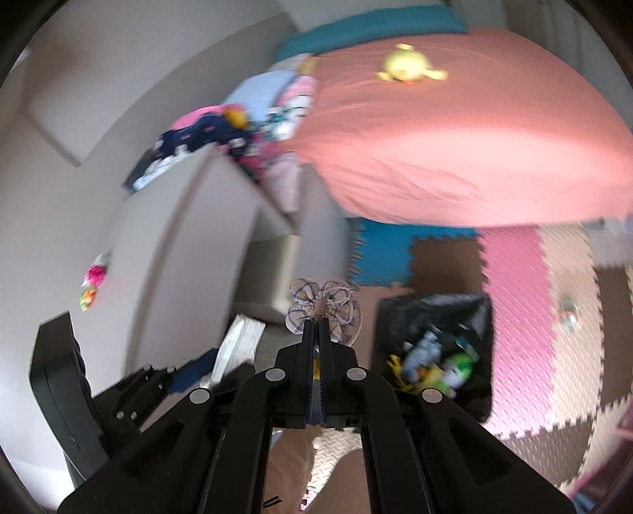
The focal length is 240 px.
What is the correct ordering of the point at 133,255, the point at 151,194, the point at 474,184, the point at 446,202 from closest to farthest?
the point at 133,255
the point at 151,194
the point at 474,184
the point at 446,202

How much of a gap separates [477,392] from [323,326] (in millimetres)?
651

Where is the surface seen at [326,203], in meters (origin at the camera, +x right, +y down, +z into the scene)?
(0.036, -0.219, 0.822)

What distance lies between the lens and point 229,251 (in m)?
0.43

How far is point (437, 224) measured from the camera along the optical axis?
0.84m

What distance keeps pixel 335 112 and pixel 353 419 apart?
90.8 centimetres

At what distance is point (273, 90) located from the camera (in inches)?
31.20

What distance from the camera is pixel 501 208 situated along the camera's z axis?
66.6 cm

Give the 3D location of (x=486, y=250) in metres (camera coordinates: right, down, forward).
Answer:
(0.661, -0.061, 0.771)

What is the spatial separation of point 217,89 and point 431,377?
1522 mm

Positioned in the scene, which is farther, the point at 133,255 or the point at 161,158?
the point at 161,158

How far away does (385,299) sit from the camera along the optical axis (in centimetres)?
65.4

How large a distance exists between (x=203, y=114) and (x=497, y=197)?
99.7cm

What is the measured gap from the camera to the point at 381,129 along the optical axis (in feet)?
2.05

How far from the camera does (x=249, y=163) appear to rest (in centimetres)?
67.1

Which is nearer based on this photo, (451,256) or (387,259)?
(451,256)

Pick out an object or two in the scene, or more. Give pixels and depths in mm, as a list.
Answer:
- black bin bag (435,348): 685 mm
- plaid fabric bow (324,312): 129 mm

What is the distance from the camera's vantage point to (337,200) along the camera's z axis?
859 mm
